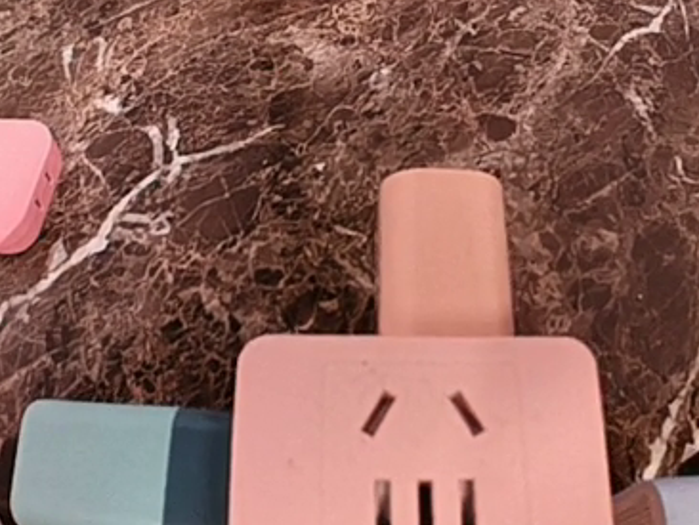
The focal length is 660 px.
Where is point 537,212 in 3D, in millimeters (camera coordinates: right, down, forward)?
(75, -20, 255)

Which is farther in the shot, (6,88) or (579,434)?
(6,88)

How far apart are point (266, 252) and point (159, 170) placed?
5.9 centimetres

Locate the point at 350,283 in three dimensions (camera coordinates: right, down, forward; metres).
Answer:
(0.000, 0.008, 0.237)

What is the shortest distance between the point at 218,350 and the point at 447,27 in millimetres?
188

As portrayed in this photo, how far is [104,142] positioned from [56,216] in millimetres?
39

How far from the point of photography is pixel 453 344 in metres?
0.102

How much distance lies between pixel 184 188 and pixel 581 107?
17.8 centimetres

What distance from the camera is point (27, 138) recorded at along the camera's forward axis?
24.1 centimetres

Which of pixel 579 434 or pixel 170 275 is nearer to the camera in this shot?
pixel 579 434

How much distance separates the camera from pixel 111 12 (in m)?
0.300

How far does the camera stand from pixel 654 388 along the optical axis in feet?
0.728

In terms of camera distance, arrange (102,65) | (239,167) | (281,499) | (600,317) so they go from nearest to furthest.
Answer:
(281,499)
(600,317)
(239,167)
(102,65)

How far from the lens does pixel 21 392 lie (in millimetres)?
212

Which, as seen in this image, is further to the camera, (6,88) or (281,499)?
(6,88)

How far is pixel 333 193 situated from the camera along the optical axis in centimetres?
25.4

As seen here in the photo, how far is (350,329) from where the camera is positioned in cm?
22.9

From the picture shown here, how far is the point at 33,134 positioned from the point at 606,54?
26.8 cm

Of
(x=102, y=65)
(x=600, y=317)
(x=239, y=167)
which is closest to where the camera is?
(x=600, y=317)

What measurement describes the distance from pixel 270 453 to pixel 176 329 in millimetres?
140

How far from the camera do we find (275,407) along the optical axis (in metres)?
0.098

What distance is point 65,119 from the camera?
26.7 centimetres

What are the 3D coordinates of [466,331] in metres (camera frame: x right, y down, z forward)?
(0.022, 0.013, 0.119)
